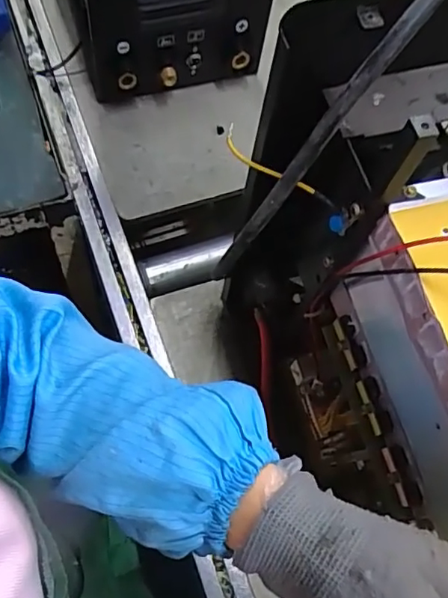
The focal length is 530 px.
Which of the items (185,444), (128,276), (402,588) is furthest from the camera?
(128,276)

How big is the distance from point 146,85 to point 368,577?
0.60 meters

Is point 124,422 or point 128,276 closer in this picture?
point 124,422

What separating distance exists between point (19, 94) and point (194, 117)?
211 mm

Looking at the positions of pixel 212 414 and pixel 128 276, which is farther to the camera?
pixel 128 276

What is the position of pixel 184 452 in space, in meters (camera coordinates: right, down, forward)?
(-0.021, 0.077, 0.251)

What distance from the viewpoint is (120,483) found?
257 mm

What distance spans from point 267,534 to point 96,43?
570 mm

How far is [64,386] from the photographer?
11.09 inches

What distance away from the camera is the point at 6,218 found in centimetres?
56.2

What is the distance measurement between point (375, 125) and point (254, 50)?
386 millimetres

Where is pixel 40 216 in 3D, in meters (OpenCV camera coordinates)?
(-0.207, -0.088, 0.580)

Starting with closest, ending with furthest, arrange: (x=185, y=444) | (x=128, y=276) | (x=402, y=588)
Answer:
(x=402, y=588) → (x=185, y=444) → (x=128, y=276)

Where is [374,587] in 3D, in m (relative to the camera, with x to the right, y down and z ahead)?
(0.061, 0.119, 0.210)

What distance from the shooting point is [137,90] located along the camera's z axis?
0.67m

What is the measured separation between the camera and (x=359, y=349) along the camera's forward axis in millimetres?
372

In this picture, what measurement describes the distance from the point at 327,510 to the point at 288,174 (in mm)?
195

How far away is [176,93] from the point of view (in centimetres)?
69.4

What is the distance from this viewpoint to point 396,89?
13.56 inches

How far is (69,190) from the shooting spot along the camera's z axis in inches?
22.97

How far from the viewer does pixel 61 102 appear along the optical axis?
26.36 inches

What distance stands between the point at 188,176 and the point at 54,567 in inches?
18.74
